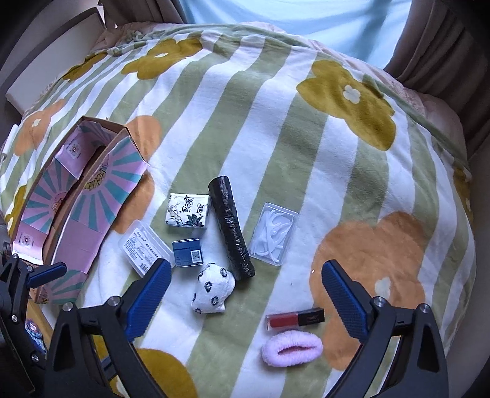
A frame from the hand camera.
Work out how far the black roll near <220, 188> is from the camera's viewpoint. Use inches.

10.2 inches

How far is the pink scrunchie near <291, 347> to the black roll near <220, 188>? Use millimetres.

235 millimetres

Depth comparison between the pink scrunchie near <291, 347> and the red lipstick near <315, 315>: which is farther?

the red lipstick

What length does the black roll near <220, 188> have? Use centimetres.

14.4 centimetres

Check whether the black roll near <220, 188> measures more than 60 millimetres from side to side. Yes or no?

no

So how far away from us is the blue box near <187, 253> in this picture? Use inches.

9.0 inches

